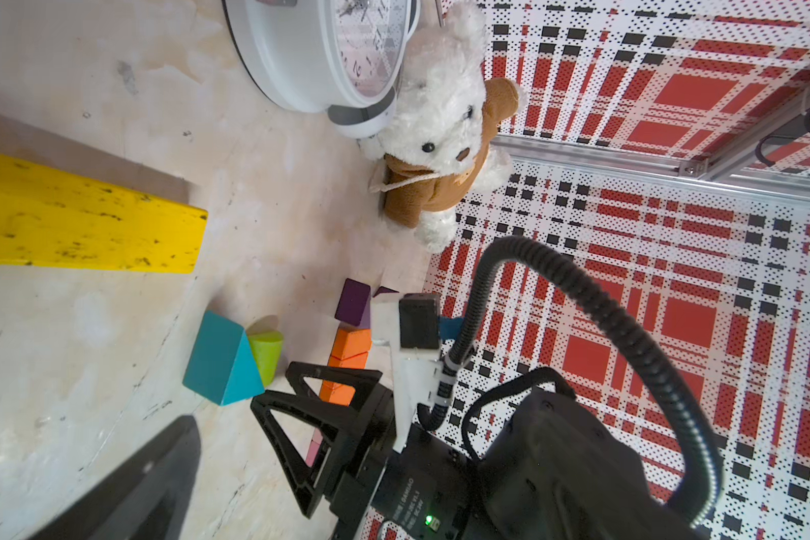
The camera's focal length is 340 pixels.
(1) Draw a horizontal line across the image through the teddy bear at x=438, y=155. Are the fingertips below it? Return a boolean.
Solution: true
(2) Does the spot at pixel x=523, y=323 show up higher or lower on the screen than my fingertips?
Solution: higher
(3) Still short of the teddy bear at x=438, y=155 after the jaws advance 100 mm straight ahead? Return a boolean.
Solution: true
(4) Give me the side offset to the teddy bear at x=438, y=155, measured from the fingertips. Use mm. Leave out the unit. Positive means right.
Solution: 68
